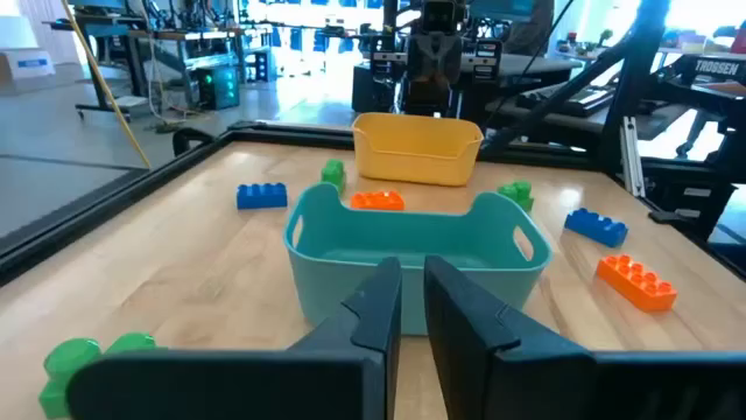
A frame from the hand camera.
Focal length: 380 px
fingertips → the blue block at (602, 229) (cm) = 43.9
forward TCP travel left to the orange block at (648, 292) (cm) = 20.5
in-plane offset from the tool axis to the orange block at (648, 292) (cm; positive means right and down) = (24.1, 13.1)
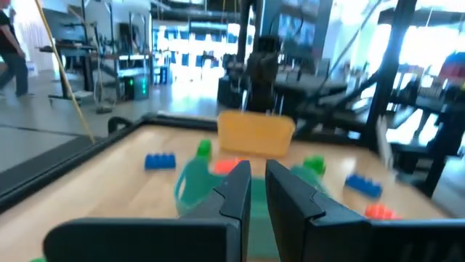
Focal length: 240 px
fingertips → the green block at (314, 163) (cm) = 44.6
forward TCP travel left to the orange block at (378, 212) (cm) = 22.5
in-plane offset from the tool axis to the orange block at (378, 212) (cm; use signs: + is right and down) = (22.9, 20.0)
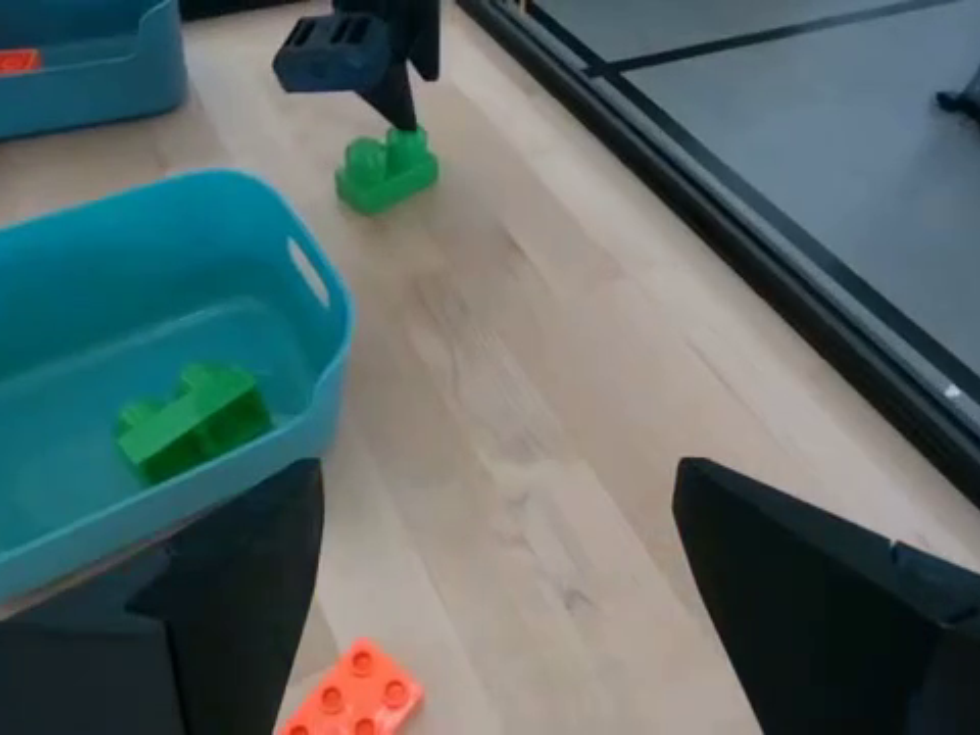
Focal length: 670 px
fingertips → the green block at (384, 174) (cm) = 34.4
forward TCP travel left to the small orange studded plastic brick at (366, 695) (cm) = 8.4
in-plane offset from the tool axis to the small orange studded plastic brick at (366, 695) (cm; use signs: + is right and down) = (-3.6, 13.6)
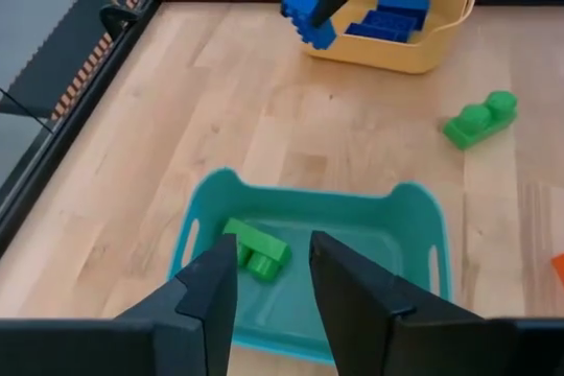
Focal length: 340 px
fingertips → the green block at (486, 118) (cm) = 33.7
